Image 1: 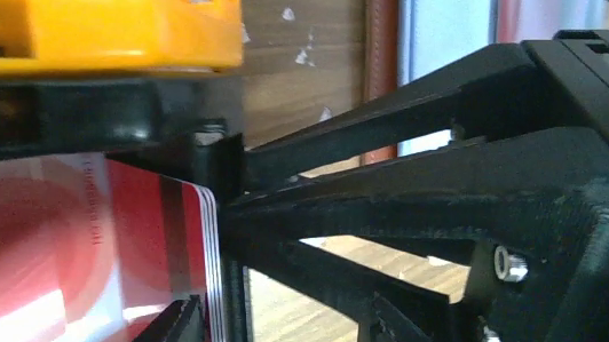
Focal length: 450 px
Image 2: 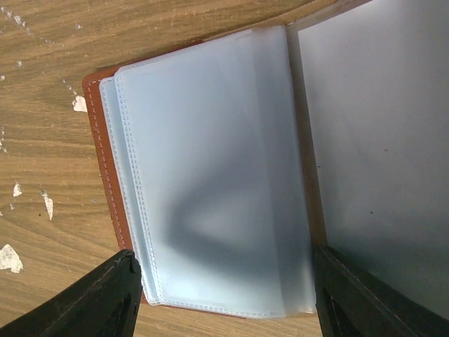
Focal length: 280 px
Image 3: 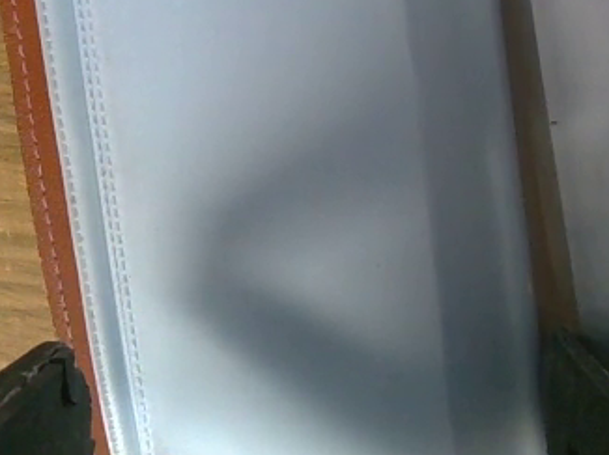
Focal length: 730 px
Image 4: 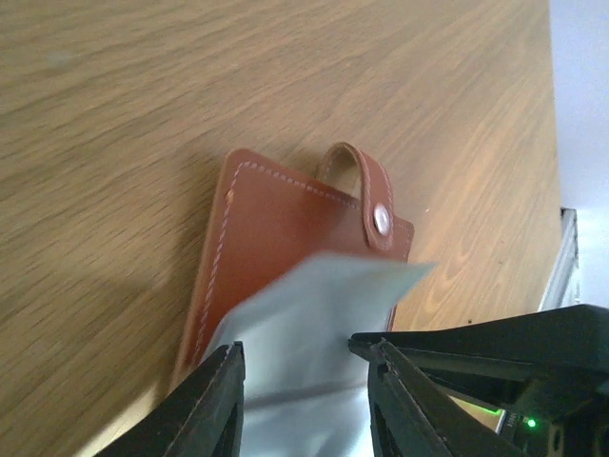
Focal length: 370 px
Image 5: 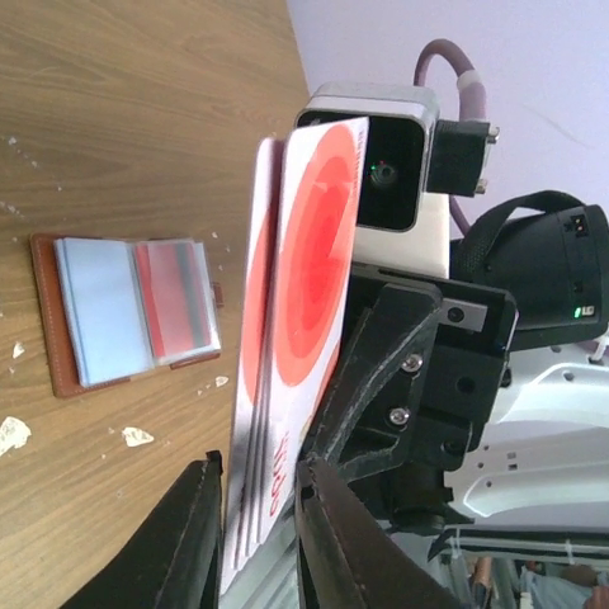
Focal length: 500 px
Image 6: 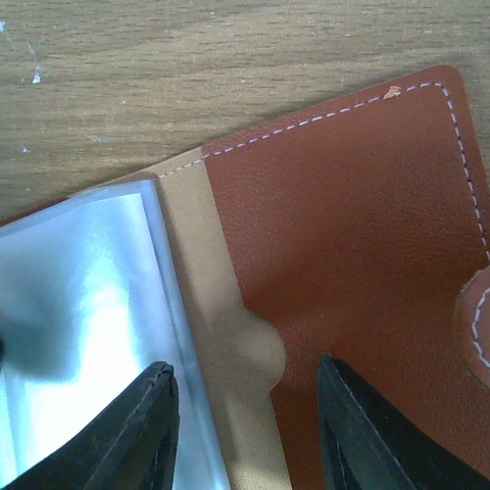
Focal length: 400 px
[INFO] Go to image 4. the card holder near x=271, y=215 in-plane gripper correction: 1.0 cm to the left; 2.7 cm up.
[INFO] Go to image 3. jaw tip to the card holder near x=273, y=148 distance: 3.1 cm.
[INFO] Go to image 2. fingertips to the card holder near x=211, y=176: 0.5 cm to the left; 2.7 cm up; 1.5 cm forward.
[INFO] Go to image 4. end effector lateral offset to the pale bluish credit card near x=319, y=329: 0.5 cm to the right.
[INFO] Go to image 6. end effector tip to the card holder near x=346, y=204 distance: 4.8 cm.
